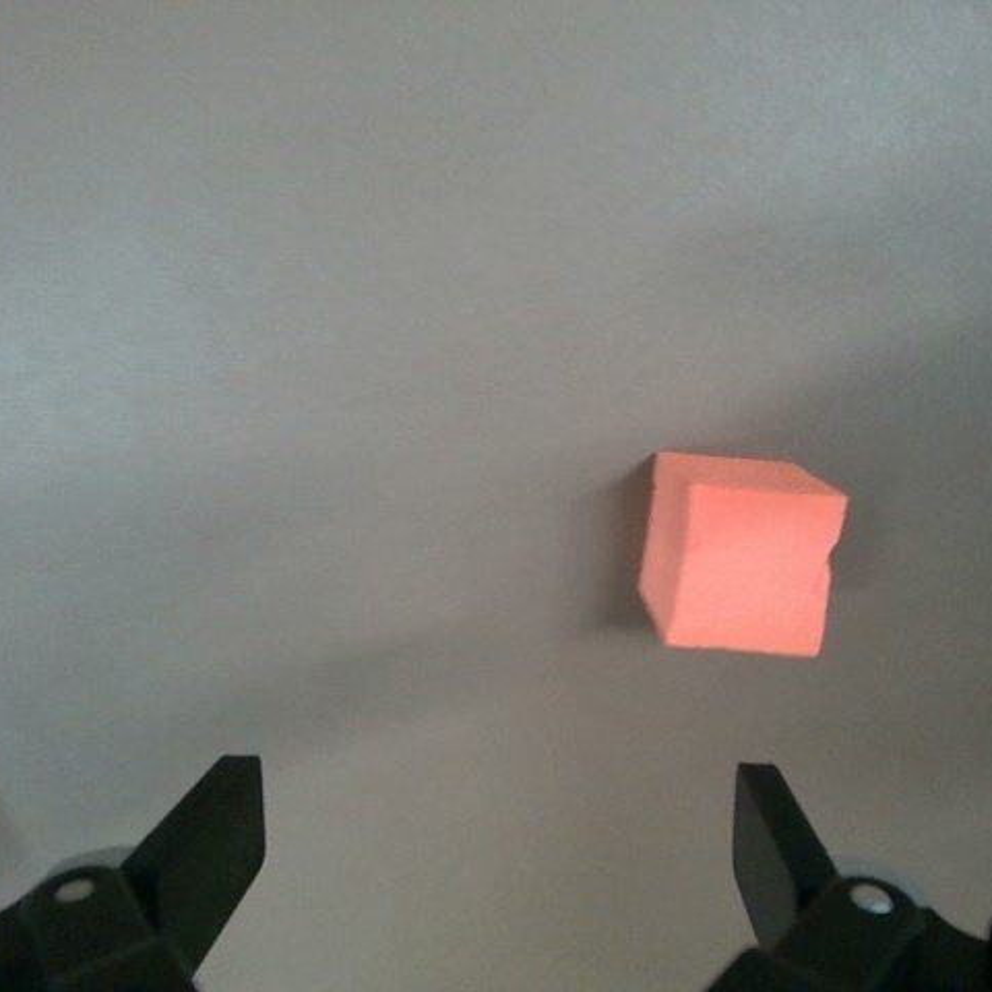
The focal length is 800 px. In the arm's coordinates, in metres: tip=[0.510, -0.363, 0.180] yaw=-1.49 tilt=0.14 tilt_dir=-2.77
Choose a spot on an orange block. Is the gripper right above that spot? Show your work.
Orange block: at (742, 532)
Where the gripper would land: (507, 553)
Gap right in the image ~ 0.085 m
Gap up in the image ~ 0.022 m
Image right, in the arm's axes = (cos(yaw), sin(yaw)) = (cos(-1.49), sin(-1.49)) = (0.081, -0.997)
Image up, in the arm's axes = (-sin(yaw), cos(yaw)) = (0.997, 0.081)
Move = gap right * image right + gap up * image up = 0.085 * (0.081, -0.997) + 0.022 * (0.997, 0.081) = (0.029, -0.083) m
Target = tip + move = (0.510, -0.363) + (0.029, -0.083) = (0.539, -0.446) m
Distance to move = sqrt(0.029**2 + (-0.083)**2) = 0.088 m
Lined up (within 0.02 m)? 0.088 >= 0.02, so no
